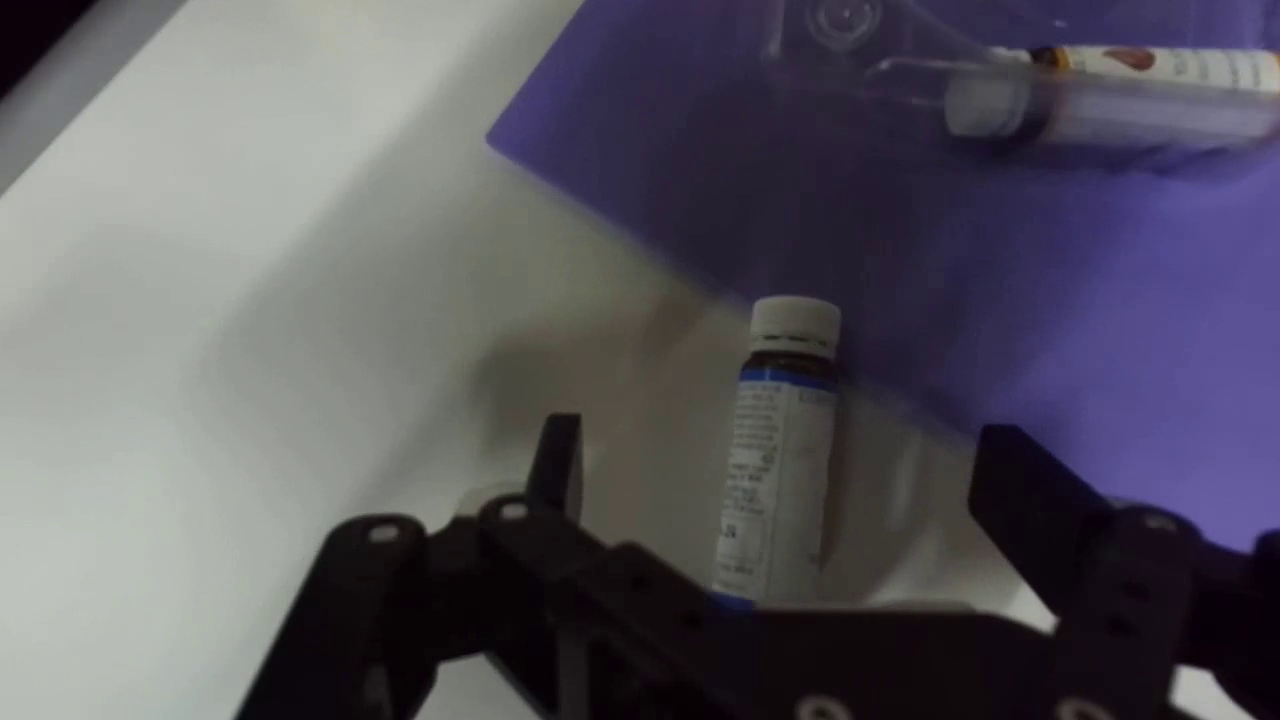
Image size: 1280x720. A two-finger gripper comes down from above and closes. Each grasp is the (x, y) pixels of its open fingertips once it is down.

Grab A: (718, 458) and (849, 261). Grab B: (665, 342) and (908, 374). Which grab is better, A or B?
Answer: B

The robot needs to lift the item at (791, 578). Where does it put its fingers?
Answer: [[684, 433], [870, 458]]

